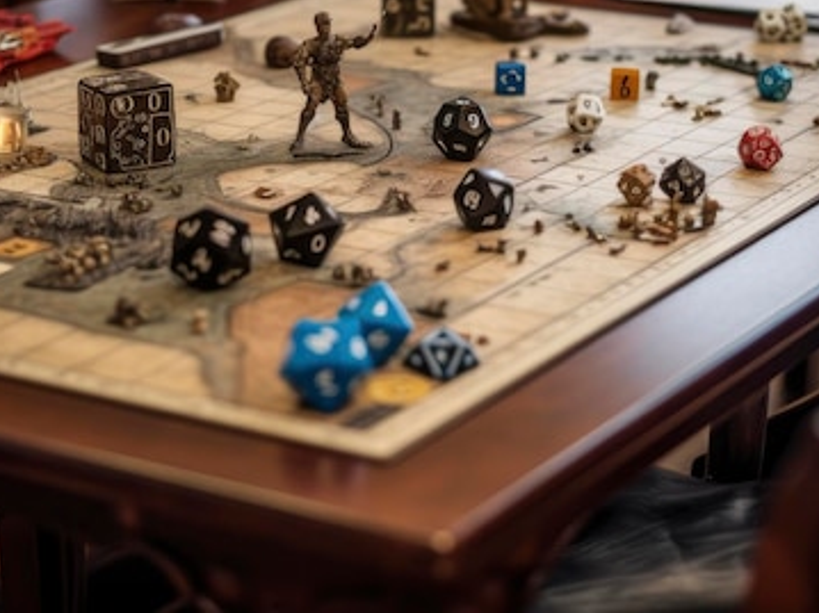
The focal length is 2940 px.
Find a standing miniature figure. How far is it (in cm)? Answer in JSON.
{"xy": [325, 76], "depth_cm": 284.4}
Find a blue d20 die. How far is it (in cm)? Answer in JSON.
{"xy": [327, 361], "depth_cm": 226.2}
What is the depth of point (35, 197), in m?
2.719
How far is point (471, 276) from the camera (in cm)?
253.6
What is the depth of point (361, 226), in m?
2.661
